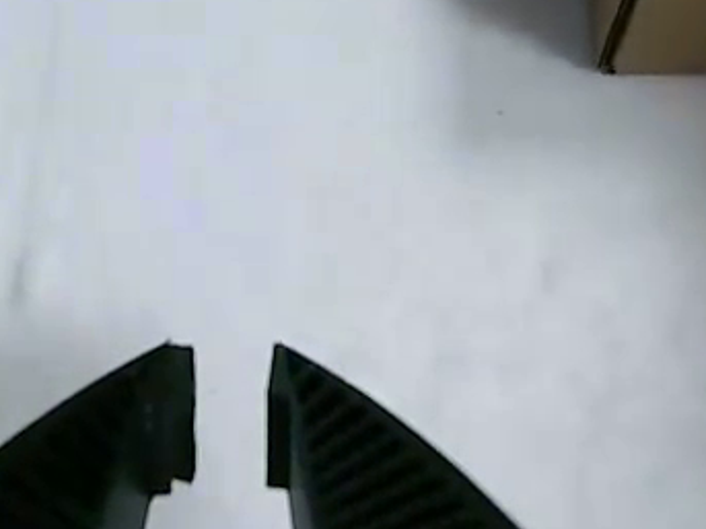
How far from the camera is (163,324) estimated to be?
198 millimetres

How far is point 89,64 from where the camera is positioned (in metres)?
0.228

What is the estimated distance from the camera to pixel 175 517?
0.592 ft

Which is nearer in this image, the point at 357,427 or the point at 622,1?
the point at 357,427

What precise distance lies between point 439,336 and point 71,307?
0.080 meters

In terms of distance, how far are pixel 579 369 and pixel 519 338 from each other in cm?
1.3

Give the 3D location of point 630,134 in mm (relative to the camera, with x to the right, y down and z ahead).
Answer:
(61, -29, 214)

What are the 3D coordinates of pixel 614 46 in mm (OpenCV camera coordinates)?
(58, -49, 214)

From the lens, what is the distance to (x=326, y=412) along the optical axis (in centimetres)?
12.3

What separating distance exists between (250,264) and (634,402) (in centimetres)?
8.2

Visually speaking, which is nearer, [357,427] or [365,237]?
[357,427]

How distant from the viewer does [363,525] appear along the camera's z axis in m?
0.100

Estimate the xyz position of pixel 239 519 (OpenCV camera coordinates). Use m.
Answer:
(-0.022, 0.049, 0.180)

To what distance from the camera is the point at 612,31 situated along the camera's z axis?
211 mm

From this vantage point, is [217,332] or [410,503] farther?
[217,332]

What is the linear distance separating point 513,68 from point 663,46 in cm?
3.2

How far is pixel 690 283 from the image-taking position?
0.197m

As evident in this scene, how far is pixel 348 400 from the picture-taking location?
125 mm

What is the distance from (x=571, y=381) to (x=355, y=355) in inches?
1.66

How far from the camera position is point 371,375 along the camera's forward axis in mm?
192
